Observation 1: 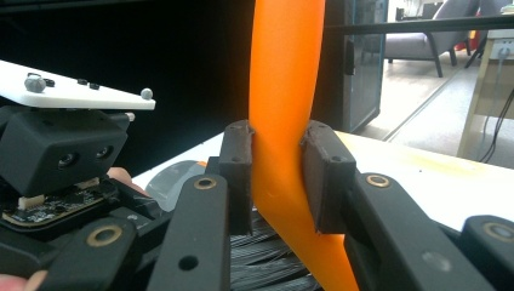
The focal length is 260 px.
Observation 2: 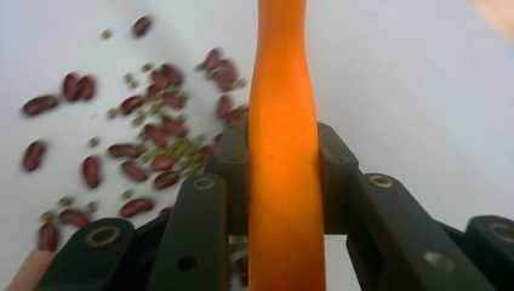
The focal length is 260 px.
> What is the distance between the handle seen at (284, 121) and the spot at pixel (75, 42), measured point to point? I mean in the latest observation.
approximately 15.0 cm
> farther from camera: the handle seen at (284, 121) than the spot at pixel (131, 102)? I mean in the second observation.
no
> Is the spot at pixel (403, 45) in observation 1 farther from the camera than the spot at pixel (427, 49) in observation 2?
yes
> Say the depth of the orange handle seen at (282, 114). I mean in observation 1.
approximately 9.1 cm
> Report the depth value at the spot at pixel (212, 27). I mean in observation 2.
approximately 17.4 cm
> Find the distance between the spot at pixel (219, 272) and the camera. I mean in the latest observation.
approximately 4.5 cm
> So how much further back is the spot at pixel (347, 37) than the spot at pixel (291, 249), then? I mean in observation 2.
approximately 12.3 cm
